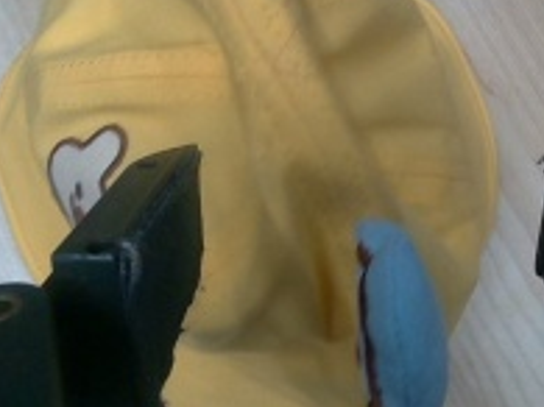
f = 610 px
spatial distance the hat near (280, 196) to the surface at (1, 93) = 6 inches
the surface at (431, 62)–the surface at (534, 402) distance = 6 inches
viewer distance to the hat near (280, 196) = 5 inches
